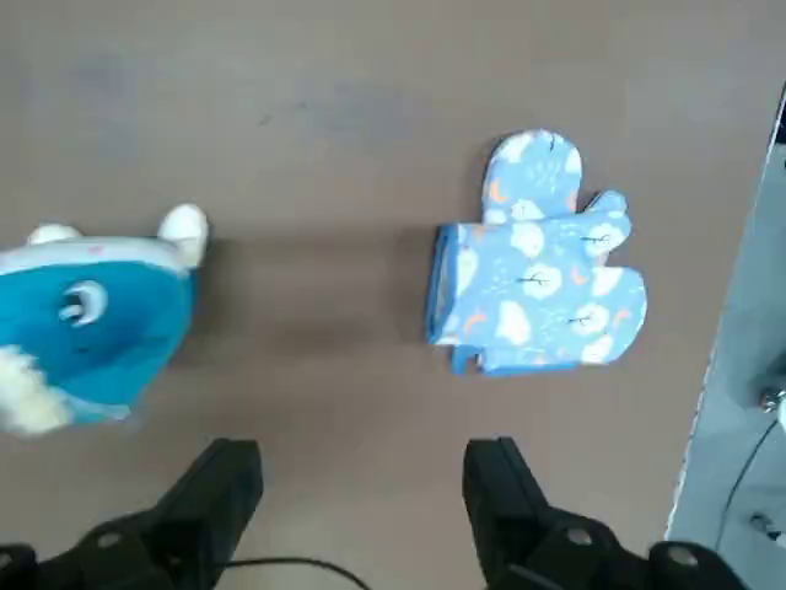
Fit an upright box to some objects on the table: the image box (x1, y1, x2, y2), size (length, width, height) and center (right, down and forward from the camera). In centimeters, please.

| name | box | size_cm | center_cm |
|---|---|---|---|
| blue plush toy | [426, 130, 646, 375] | [25.3, 24.9, 4.8] | [15.7, -3.4, 50.0] |

